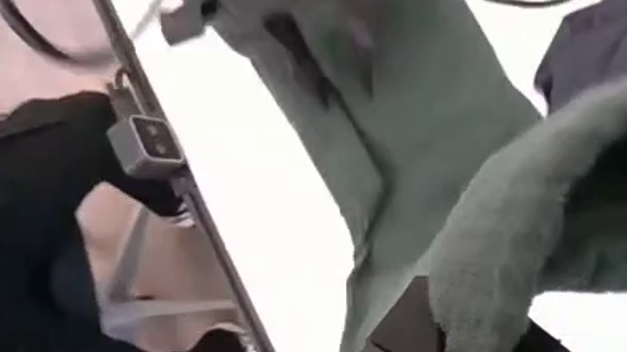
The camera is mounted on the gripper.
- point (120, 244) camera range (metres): 1.392
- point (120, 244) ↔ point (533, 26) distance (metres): 1.245
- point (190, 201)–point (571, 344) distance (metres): 0.337
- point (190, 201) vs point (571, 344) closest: point (571, 344)
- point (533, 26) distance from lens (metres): 0.368
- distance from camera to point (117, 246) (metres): 1.393
